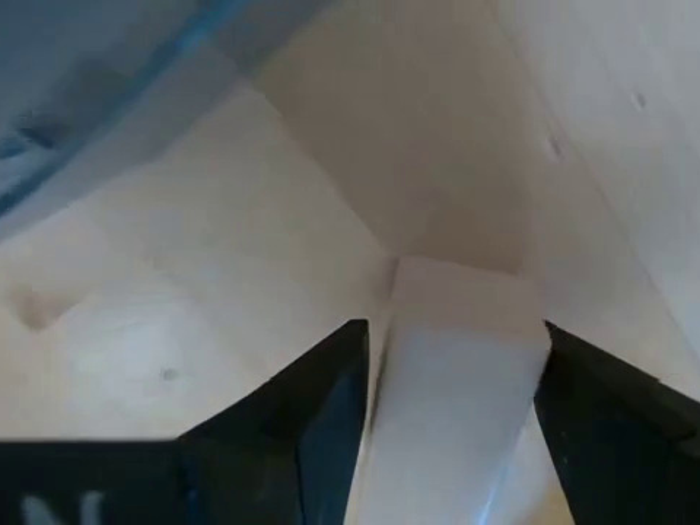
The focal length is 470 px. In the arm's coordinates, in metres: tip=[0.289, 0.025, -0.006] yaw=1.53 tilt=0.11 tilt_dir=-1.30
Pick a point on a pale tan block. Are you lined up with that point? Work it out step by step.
Pale tan block: pixel (452, 382)
Going straight down, the gripper lands at: (447, 342)
Error right in the picture ≈ 0.002 m
Error up in the picture ≈ 0.004 m
Picture right, in the arm's axes = (cos(yaw), sin(yaw)) = (cos(1.53), sin(1.53)) = (0.041, 0.999)
Picture up, in the arm's axes = (-sin(yaw), cos(yaw)) = (-0.999, 0.041)
Move = error right * picture right + error up * picture up = 0.002 * (0.041, 0.999) + 0.004 * (-0.999, 0.041) = (-0.004, 0.002) m
New position = tip + move = (0.289, 0.025) + (-0.004, 0.002) = (0.285, 0.027) m
Distance to move = sqrt((-0.004)^2 + 0.002^2) = 0.004 m
Lined up (within 0.02 m)? 0.004 < 0.02, so yes
